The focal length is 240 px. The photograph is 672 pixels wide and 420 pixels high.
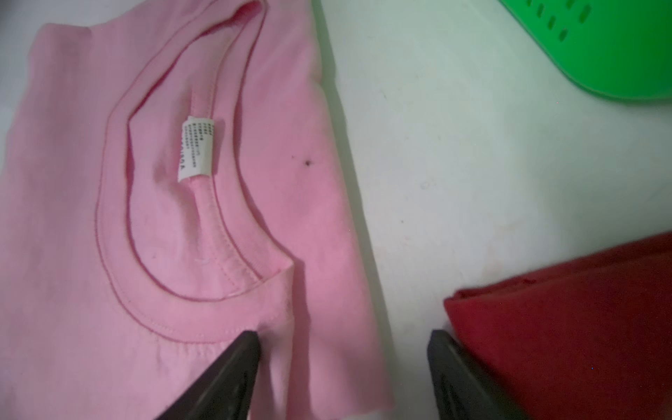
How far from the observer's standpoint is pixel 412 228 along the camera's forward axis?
0.342 ft

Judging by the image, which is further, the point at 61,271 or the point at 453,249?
the point at 61,271

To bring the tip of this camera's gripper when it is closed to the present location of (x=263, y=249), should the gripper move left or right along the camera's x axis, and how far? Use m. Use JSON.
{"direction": "left", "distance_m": 0.033}

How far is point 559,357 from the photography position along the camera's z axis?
70mm

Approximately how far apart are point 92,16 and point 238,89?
19.3 cm

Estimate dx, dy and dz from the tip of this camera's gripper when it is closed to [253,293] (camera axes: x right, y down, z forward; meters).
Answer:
(-0.035, -0.018, 0.003)

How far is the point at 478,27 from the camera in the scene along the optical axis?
0.120 meters

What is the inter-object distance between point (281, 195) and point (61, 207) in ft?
0.482

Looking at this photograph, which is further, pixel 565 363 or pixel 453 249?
pixel 453 249

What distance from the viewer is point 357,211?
4.38 inches

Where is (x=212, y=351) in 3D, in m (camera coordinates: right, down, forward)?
(-0.053, 0.056, 0.099)

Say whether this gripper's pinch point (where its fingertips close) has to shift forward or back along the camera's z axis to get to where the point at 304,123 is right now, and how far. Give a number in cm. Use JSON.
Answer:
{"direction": "forward", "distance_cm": 2.2}

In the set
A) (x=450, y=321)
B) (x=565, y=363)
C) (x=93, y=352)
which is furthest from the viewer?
(x=93, y=352)

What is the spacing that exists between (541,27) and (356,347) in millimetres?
151

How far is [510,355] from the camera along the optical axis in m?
0.072

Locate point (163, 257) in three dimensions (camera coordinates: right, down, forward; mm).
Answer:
(-86, 23, 117)

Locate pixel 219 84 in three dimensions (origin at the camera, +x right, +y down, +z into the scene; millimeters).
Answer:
(-68, -67, 135)

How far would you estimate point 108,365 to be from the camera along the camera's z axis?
113mm

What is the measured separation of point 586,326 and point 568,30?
10.6cm

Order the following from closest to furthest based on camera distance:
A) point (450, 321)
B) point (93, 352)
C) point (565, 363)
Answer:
point (565, 363)
point (450, 321)
point (93, 352)

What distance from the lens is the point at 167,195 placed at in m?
0.122

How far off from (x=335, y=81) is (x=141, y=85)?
0.403 feet

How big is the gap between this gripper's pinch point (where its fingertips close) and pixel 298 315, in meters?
0.019

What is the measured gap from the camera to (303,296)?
0.098 meters

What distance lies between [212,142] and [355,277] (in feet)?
0.327

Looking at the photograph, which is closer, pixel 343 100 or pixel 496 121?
pixel 496 121

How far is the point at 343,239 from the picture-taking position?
0.330 ft
